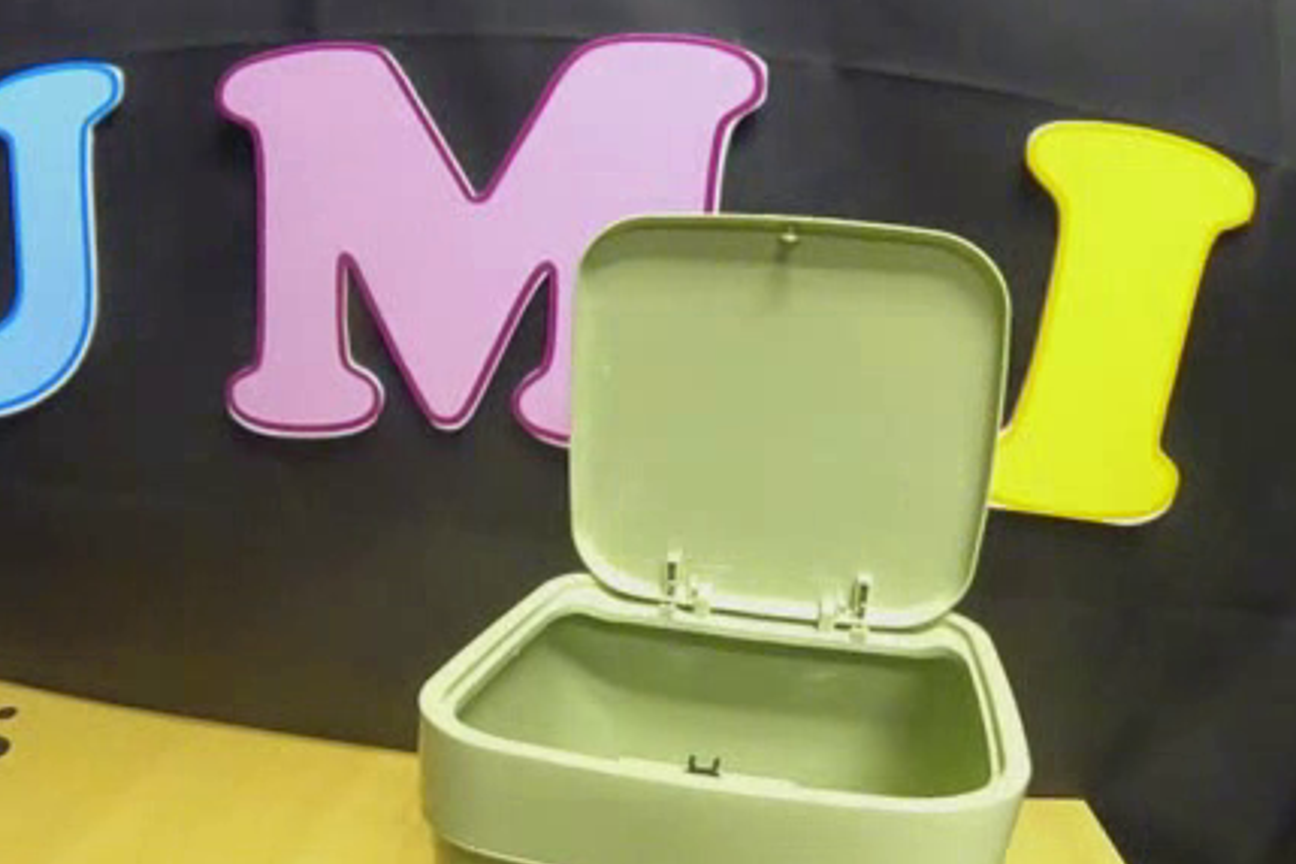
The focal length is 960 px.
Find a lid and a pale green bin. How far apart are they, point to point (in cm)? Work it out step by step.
Lid: at (777, 333), depth: about 41.3 cm
Pale green bin: at (726, 741), depth: about 49.7 cm
Gap across the image: about 22.3 cm
Depth gap = 49.7 - 41.3 = 8.4 cm
Straight-line distance = sqrt(gap across the image^2 + depth gap^2) = sqrt(22.3^2 + 8.4^2) = 23.8 cm
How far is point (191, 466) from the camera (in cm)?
68.6
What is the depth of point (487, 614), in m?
0.717
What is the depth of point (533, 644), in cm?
43.5
